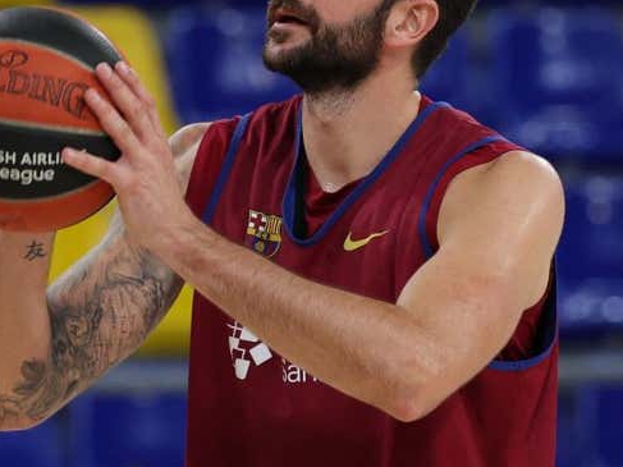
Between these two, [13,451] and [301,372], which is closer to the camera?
[301,372]

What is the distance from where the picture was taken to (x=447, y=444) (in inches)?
218

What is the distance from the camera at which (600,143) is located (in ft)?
52.0

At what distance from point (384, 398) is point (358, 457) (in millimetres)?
415

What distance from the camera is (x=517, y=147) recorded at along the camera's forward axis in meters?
5.78

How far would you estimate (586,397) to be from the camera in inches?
560

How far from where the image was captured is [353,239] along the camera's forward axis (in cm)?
571

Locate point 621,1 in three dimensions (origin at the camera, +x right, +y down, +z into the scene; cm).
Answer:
(134, -100, 1758)

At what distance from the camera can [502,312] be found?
5.41 m

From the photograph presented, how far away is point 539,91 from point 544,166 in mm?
10808

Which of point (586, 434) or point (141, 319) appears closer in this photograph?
point (141, 319)

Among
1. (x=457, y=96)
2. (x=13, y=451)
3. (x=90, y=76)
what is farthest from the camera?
(x=457, y=96)

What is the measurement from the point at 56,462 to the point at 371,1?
24.9ft

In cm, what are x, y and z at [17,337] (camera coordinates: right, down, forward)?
(-42, 15, 581)

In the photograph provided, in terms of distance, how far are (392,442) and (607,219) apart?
9.83 m

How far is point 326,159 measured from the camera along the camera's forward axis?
5931mm

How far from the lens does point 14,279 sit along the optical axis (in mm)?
5743

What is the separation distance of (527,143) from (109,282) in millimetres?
9655

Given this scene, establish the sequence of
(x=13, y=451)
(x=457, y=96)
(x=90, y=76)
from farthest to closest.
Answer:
(x=457, y=96), (x=13, y=451), (x=90, y=76)

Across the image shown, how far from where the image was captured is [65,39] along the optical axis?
5467 mm

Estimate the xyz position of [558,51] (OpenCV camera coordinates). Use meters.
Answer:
(1.00, -0.74, 16.51)

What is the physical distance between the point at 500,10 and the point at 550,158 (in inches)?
62.5
